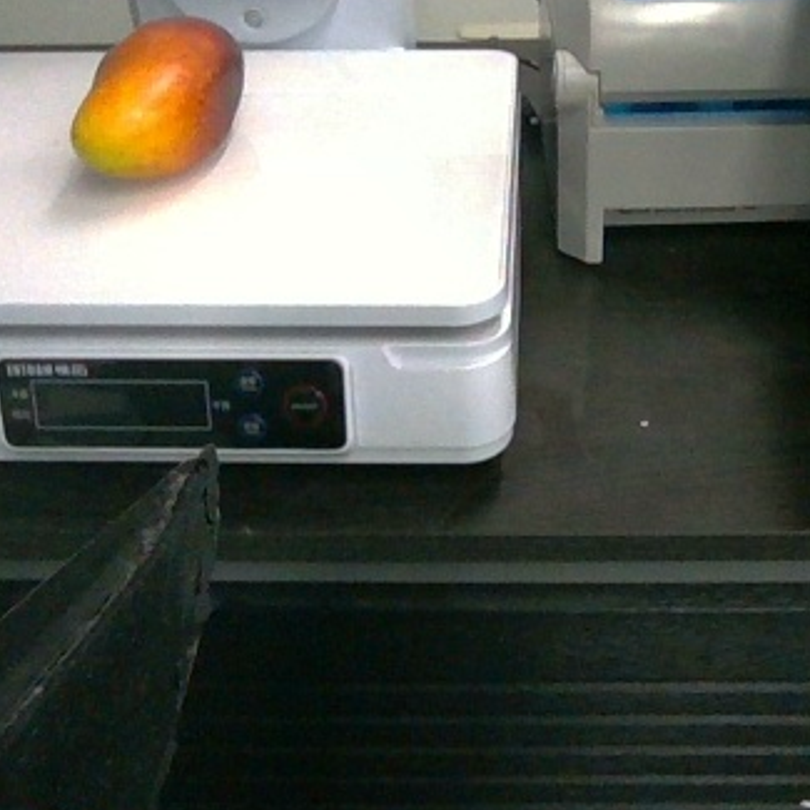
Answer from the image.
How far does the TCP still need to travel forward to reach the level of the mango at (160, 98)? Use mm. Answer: around 327 mm
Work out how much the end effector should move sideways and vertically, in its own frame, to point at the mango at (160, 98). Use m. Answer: 0.169 m left, 0.086 m down
